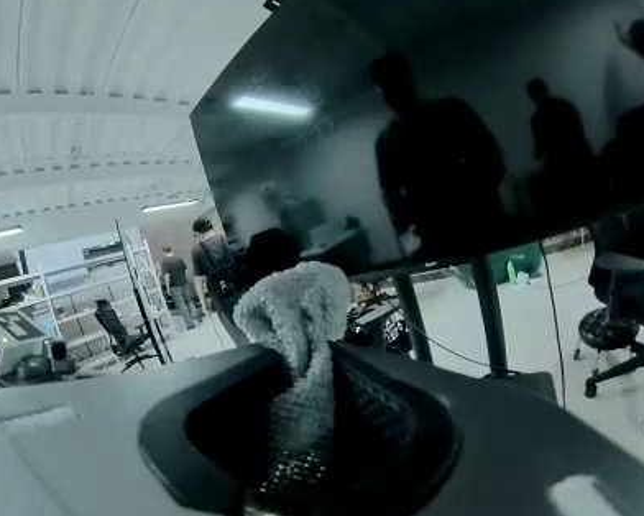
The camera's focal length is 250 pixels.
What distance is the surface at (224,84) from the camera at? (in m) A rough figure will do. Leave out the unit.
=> 0.6
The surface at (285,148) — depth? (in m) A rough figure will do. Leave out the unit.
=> 0.6
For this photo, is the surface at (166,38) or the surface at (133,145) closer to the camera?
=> surface at (166,38)
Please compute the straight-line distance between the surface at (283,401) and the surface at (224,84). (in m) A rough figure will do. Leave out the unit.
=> 0.9
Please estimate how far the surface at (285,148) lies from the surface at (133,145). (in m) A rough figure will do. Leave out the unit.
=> 3.3
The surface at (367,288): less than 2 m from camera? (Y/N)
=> N
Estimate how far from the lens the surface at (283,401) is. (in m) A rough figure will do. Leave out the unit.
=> 0.1
